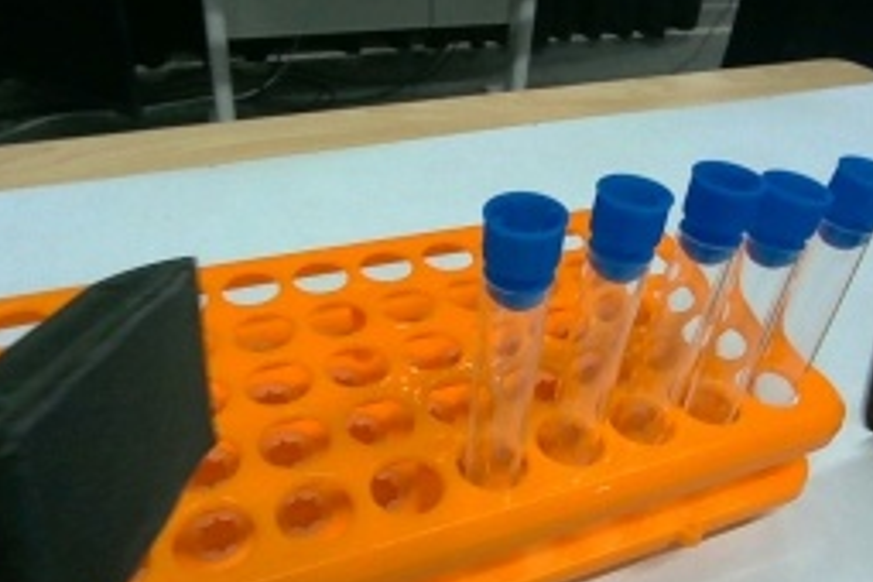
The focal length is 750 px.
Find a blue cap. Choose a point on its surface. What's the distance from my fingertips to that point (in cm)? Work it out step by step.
Where the fingertips would meet: pixel (532, 317), depth ≈ 11.4 cm
Blue cap: pixel (631, 200), depth ≈ 15.2 cm
Forward = object depth - fingertip depth = 15.2 - 11.4 = 3.8 cm
Right of the fingertips ≈ 2.3 cm
Down from the fingertips ≈ -2.1 cm
Total distance = √(forward² + right² + down²) = √(3.8² + 2.3² + (-2.1)²) = 4.9 cm
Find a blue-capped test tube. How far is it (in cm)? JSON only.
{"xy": [525, 220], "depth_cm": 14.6}
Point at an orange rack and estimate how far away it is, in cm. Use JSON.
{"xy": [333, 549], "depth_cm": 16.6}
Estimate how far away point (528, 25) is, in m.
1.854
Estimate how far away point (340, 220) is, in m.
0.368
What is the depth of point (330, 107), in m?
1.980
